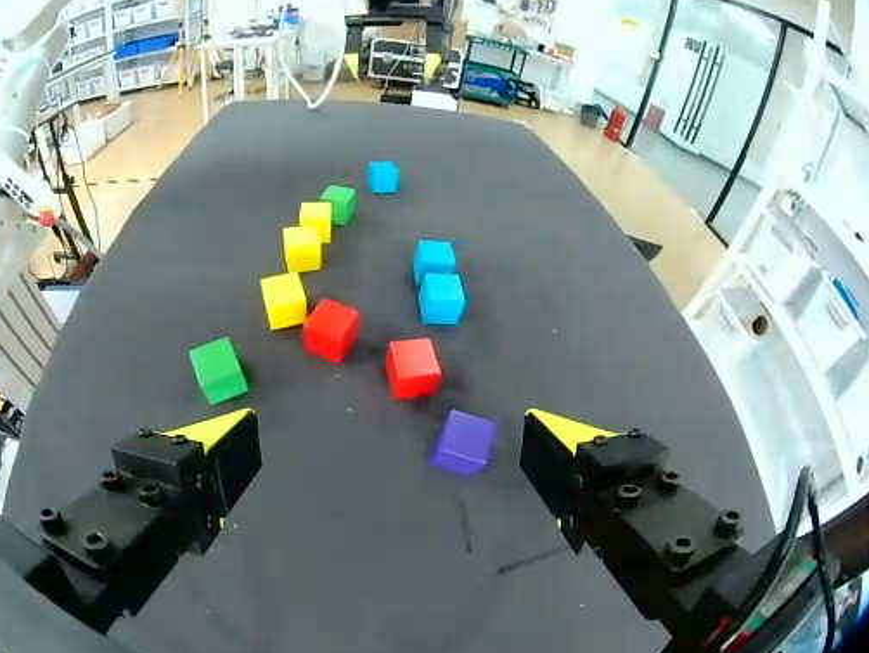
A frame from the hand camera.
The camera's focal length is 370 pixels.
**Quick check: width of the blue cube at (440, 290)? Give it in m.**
About 0.035 m across.

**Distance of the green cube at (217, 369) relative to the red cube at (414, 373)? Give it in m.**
Best guess: 0.127 m.

